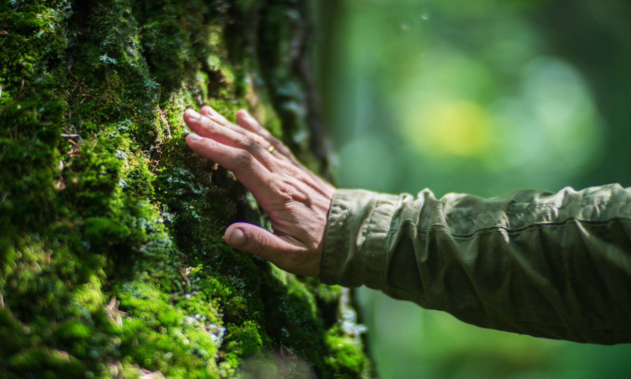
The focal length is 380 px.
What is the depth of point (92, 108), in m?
0.355
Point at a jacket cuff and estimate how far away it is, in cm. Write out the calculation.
Location: (356, 238)
Edges: (346, 286), (366, 191)
Size in pixels = √((366 - 346)² + (286 - 191)²) = 97 px
Actual size ≈ 10.5 cm
Distance = focal length × actual size / size in pixels = 380 × 10.5 / 97 = 41.1 cm
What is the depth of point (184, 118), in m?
0.413
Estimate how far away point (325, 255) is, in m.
0.415
